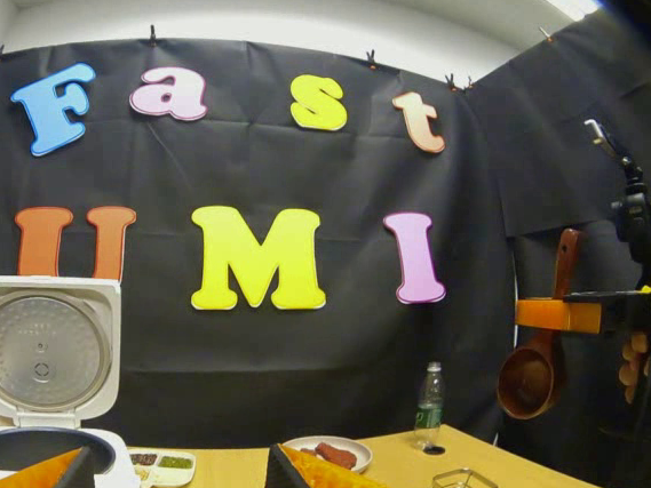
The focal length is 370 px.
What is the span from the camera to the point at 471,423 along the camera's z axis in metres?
0.993

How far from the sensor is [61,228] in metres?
0.751

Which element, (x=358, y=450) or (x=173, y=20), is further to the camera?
(x=173, y=20)

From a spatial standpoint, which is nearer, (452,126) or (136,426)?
(136,426)

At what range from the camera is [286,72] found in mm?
1116

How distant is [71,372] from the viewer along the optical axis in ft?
1.369

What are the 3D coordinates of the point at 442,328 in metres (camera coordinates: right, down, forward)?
(0.375, 0.270, 1.069)

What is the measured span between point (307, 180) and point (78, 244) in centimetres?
65.7

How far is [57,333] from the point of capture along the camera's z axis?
0.406m

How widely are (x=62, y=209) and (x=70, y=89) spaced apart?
0.488 meters

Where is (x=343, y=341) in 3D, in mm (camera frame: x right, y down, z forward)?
(59, 292, 965)

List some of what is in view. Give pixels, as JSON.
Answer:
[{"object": "wire chopstick holder", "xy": [461, 486]}]

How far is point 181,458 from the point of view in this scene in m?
0.580

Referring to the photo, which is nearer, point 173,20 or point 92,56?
point 92,56

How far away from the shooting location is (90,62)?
35.71 inches

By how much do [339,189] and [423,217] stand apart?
282 mm

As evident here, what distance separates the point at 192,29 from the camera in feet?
3.587

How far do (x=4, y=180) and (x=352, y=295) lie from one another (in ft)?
3.455
